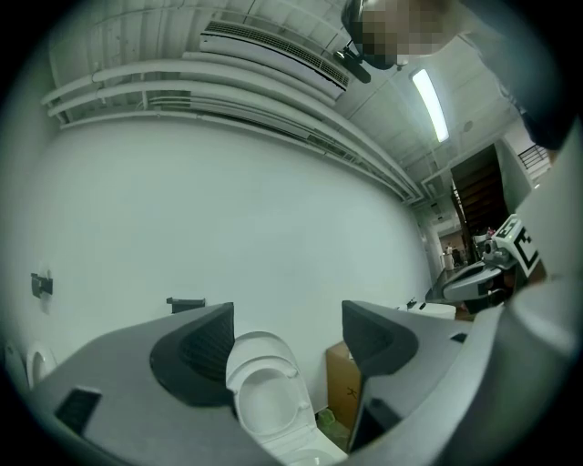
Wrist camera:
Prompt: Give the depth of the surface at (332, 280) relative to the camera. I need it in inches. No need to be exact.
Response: 40 in.

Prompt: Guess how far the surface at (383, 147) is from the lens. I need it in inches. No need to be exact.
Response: 70 in.

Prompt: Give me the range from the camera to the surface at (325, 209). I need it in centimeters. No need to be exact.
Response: 128 cm.

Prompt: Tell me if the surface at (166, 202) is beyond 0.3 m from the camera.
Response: Yes.

